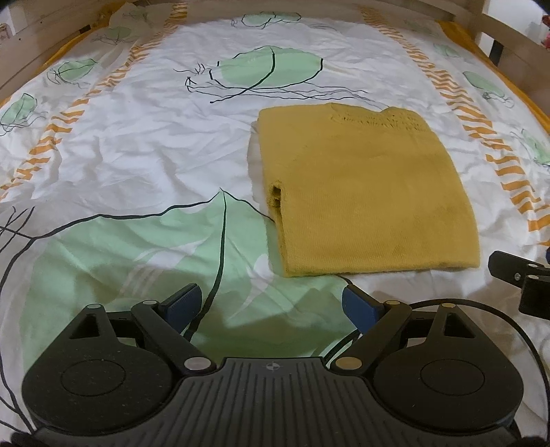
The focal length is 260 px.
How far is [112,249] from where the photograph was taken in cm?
15.1

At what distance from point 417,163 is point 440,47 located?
775 mm

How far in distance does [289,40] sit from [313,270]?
61.5 cm

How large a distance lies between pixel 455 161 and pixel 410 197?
15.1 centimetres

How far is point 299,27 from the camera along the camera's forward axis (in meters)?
0.564

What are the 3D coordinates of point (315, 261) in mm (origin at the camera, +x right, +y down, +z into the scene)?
(29, 20, 168)

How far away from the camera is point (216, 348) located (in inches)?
5.88

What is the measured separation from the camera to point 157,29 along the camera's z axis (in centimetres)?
67.4

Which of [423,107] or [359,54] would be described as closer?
[423,107]

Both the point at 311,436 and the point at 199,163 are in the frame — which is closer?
the point at 311,436

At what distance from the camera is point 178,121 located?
12.49 inches

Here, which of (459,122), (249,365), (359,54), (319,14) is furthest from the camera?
(319,14)

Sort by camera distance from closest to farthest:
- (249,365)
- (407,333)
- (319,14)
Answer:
(249,365), (407,333), (319,14)

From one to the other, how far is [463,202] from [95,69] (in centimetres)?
88.2

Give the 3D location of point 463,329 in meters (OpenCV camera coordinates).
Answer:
(0.071, 0.037, 0.069)

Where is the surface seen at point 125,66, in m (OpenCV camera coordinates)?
(-0.397, -0.444, 0.498)

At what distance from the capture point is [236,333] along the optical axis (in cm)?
15.5

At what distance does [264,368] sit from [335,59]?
1.811 ft

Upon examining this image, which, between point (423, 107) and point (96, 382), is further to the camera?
point (423, 107)

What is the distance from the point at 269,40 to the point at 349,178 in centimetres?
54.9

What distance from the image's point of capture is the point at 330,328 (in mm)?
156

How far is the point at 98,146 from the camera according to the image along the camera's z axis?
303mm

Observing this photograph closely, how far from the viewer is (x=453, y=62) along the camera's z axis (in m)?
0.490
